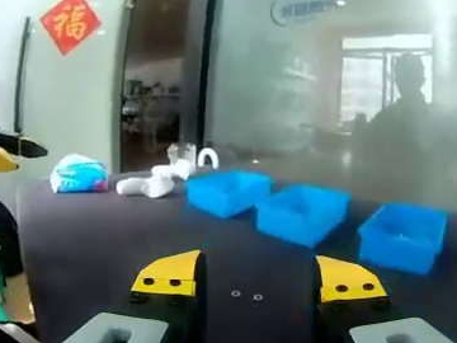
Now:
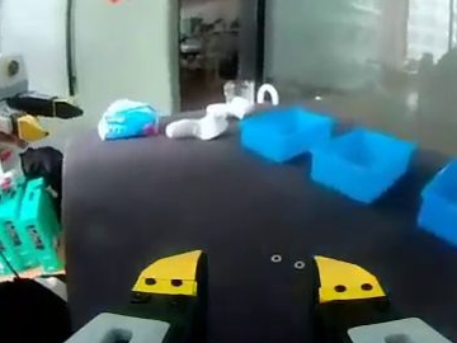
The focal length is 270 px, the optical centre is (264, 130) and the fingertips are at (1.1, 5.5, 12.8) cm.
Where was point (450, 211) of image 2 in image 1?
[389, 241]
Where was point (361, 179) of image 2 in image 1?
[303, 226]
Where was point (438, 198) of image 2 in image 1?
[377, 233]
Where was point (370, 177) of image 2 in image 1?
[311, 224]
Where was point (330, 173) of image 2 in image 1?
[275, 223]
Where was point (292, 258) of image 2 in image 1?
[250, 292]
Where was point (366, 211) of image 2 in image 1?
[310, 253]
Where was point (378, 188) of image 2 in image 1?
[320, 233]
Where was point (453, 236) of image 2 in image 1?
[395, 263]
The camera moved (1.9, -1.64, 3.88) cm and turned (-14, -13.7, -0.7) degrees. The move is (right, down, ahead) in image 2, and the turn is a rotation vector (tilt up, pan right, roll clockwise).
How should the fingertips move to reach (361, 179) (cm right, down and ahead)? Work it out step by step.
Match in image 1: (303, 226)
Lens distortion: too large to triangulate
Depth by eye ~ 34.1 cm
Right of the camera ~ 12.9 cm
Down from the camera ~ 6.6 cm
Offset = (right, down, depth) - fingertips = (12.9, 6.6, 34.1) - (1.1, 5.5, 12.8) = (11.8, 1.1, 21.3) cm
Is that point where the fingertips would close? no
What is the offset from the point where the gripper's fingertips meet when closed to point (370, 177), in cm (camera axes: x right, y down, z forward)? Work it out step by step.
Match in image 1: (311, 224)
Lens distortion: too large to triangulate
Depth by eye ~ 33.1 cm
Right of the camera ~ 13.7 cm
Down from the camera ~ 6.1 cm
Offset = (right, down, depth) - fingertips = (13.7, 6.1, 33.1) - (1.1, 5.5, 12.8) = (12.6, 0.6, 20.3) cm
Is that point where the fingertips would close? no
